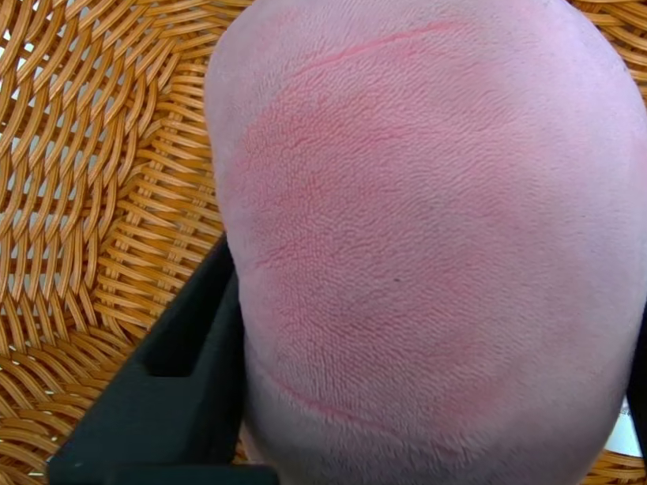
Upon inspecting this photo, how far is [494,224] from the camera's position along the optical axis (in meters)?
0.067

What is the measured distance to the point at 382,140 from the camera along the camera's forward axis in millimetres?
68

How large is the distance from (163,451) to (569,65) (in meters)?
0.074

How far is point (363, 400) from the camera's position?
0.241 feet

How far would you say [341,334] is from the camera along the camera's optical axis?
0.073m

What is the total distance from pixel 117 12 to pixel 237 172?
0.150 m

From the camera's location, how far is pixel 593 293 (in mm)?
70

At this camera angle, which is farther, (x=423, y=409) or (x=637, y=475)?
(x=637, y=475)

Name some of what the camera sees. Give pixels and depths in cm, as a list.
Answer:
- orange basket [16,193]: 18.4 cm
- peach [434,223]: 6.7 cm

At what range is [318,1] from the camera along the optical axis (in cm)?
7.2

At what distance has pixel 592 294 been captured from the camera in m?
0.070

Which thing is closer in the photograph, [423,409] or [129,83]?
[423,409]

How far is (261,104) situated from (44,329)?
0.526 feet

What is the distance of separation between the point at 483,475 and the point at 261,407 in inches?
1.40

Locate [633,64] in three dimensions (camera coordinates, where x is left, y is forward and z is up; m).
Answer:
(-0.100, 0.154, 0.058)

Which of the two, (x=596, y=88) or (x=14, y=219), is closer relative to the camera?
(x=596, y=88)

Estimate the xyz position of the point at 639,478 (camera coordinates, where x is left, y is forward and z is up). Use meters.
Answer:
(-0.116, 0.175, -0.087)

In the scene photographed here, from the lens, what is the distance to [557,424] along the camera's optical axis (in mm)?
72
